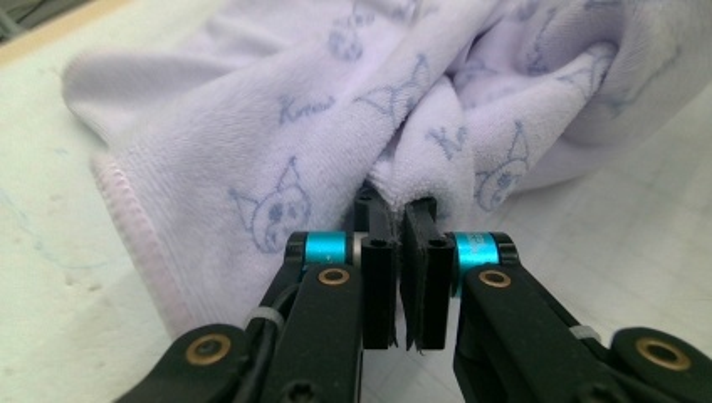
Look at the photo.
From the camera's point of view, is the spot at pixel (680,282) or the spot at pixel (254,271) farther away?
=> spot at pixel (680,282)
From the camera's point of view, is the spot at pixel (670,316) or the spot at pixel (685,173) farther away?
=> spot at pixel (685,173)
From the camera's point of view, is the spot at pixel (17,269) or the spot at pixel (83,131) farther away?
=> spot at pixel (83,131)
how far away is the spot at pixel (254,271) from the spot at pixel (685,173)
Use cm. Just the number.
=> 21.1
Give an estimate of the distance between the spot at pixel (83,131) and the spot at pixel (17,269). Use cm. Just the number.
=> 8.8
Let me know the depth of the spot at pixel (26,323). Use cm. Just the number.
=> 15.7
